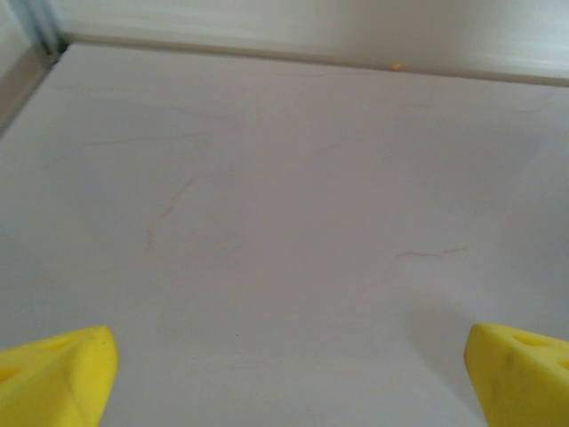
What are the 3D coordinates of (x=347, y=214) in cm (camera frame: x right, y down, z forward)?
(6.0, 0.2, 33.8)

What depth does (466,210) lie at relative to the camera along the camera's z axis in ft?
1.153

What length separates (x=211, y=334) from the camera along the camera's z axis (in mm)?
263

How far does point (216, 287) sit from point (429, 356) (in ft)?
0.572

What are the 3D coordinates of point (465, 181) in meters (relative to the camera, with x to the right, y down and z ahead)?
(0.195, -0.034, 0.376)

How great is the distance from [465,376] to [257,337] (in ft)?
0.518

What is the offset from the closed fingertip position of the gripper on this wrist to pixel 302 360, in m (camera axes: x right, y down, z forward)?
(0.012, 0.074, 0.163)

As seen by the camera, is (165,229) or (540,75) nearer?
(165,229)

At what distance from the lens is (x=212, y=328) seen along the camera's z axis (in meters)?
0.266

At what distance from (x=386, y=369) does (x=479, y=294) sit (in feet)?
0.365

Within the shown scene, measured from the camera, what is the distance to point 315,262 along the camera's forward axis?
0.305 m

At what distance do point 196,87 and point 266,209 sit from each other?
208 millimetres

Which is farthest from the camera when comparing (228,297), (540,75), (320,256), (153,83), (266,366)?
(540,75)

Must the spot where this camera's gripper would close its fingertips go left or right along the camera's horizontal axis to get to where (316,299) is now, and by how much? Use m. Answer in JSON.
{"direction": "right", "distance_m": 0.024}

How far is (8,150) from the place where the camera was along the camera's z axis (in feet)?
1.165

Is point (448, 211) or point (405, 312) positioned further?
point (448, 211)

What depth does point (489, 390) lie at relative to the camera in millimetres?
84

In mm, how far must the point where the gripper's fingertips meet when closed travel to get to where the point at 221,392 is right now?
178

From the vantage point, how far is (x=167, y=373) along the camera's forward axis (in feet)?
0.805

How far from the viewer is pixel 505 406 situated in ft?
0.258

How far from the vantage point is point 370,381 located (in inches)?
9.90

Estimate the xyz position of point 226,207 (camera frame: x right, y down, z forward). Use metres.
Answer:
(-0.056, -0.005, 0.333)

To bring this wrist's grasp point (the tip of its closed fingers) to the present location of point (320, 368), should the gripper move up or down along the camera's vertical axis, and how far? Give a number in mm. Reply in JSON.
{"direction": "down", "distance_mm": 79}

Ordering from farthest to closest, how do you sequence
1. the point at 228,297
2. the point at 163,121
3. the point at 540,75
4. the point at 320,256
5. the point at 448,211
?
the point at 540,75 → the point at 163,121 → the point at 448,211 → the point at 320,256 → the point at 228,297

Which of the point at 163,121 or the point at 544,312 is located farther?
the point at 163,121

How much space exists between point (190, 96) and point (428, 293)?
34.3cm

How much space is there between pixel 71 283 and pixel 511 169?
17.88 inches
